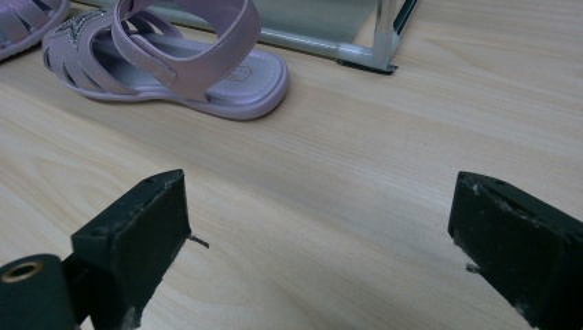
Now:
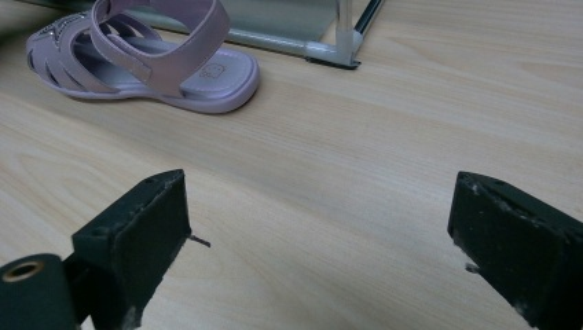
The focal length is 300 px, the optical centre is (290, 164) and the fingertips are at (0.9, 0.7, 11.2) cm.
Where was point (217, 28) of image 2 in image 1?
[249, 31]
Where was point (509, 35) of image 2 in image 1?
[562, 38]
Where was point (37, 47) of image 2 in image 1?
[54, 45]
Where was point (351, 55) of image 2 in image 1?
[388, 59]
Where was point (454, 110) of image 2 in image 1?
[503, 123]
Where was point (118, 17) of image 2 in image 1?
[140, 13]
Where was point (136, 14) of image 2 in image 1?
[156, 9]
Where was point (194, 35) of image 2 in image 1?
[225, 37]
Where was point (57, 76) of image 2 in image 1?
[74, 76]
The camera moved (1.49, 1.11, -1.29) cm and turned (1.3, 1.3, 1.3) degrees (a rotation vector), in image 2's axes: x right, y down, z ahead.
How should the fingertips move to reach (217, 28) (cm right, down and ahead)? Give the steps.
Same point in image 1: (249, 31)
Lens distortion: small
Corrected for the turn = (249, 31) rotated by (-1.3, -1.3, -1.3) degrees = (240, 40)
Parallax in x = 240 − 217 = 23 px
Pixels from centre = 240 − 290 = -50 px
Depth = (focal length × move right − pixels from centre × move ahead) / parallax = (300 × 1.49 − (-50) × (-1.29)) / 23 = (447 − 64.5) / 23 = 382.5 / 23 = 16.6 cm
Right of the camera = (x − centre x) × depth / focal length = (217 − 290) × 16.6 / 300 = -4.0 cm
Down from the camera = (y − centre y) × depth / focal length = (28 − 164) × 16.6 / 300 = -7.5 cm
Offset = (right, down, depth) − fingertips = (-4.0, -7.5, 16.6) − (0.9, 0.7, 11.2) = (-4.9, -8.2, 5.4) cm
Is that point where the fingertips would close? no
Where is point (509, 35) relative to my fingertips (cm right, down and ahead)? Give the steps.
Same point in image 1: (562, 38)
Lens distortion: small
Corrected for the turn = (562, 38) rotated by (-1.3, -1.3, -1.3) degrees = (545, 42)
Parallax in x = 545 − 509 = 36 px
Pixels from centre = 545 − 290 = 255 px
Depth = (focal length × move right − pixels from centre × move ahead) / parallax = (300 × 1.49 − 255 × (-1.29)) / 36 = (447 − (-328.95)) / 36 = 775.95 / 36 = 21.6 cm
Right of the camera ≈ 15.9 cm
Down from the camera ≈ -9.4 cm
Offset = (right, down, depth) − fingertips = (15.9, -9.4, 21.6) − (0.9, 0.7, 11.2) = (15.0, -10.1, 10.4) cm
Is that point where the fingertips would close? no
